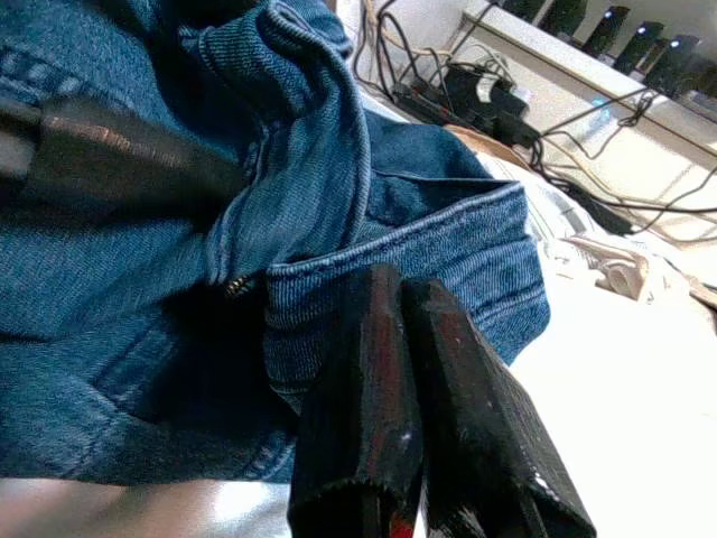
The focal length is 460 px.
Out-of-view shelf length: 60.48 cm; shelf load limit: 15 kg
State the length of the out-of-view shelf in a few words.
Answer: 60.48 cm
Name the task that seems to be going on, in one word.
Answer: Folding
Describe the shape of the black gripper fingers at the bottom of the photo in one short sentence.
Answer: They are long and narrow, tapering toward rounded tips.
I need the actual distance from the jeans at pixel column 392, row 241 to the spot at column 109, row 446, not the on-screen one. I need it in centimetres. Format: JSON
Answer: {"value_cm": 8}
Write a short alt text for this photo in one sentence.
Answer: Black gripper fingers touch a crumpled piece of blue denim on a white surface.
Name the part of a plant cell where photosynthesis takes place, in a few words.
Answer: The chloroplast
